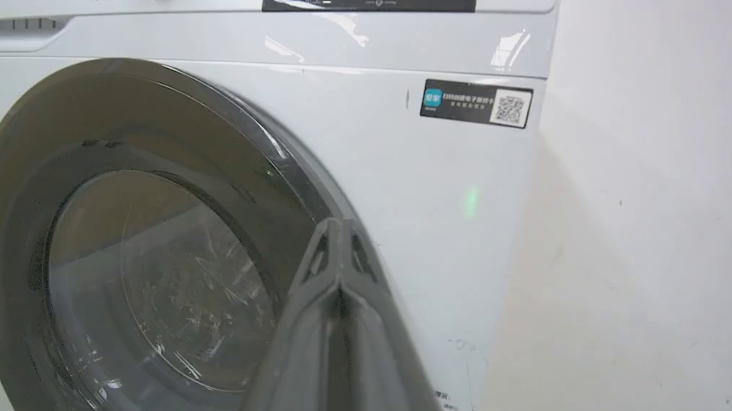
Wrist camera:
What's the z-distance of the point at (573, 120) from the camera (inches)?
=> Close to 26.5 in.
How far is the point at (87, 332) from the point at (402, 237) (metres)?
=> Estimated: 0.384 m.
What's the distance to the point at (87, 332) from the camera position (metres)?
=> 0.367 m.
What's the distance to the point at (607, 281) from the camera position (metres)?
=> Around 0.720 m.
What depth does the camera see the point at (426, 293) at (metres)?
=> About 0.252 m from the camera.
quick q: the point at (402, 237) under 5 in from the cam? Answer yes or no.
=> no
